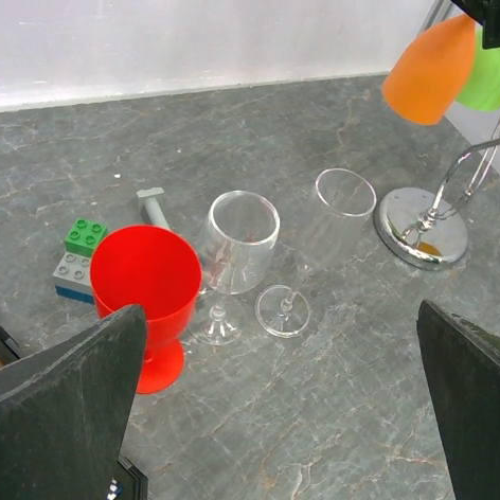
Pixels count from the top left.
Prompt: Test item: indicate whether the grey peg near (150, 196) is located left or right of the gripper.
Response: left

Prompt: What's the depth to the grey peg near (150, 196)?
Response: roughly 21.8 inches

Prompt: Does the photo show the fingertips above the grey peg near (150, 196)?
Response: no

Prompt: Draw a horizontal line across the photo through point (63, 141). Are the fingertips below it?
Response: yes

